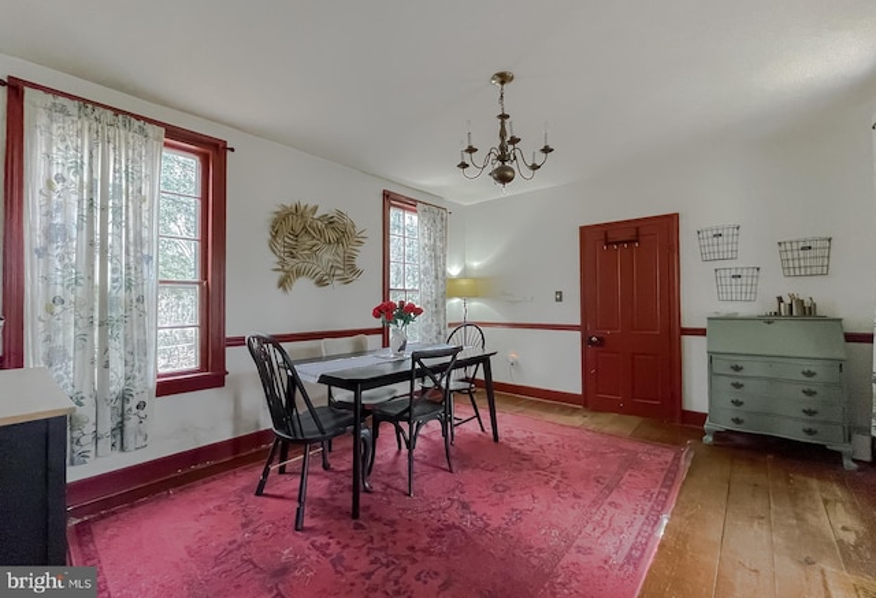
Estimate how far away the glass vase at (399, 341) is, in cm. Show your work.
Endpoints: (395, 326), (395, 356)
Real span ≈ 24.2 cm
Span in pixels = 356 - 326 = 30 px
Focal length ≈ 380 px
Depth = focal length · real span / span in pixels = 380 · 24.2 / 30 = 306.5 cm
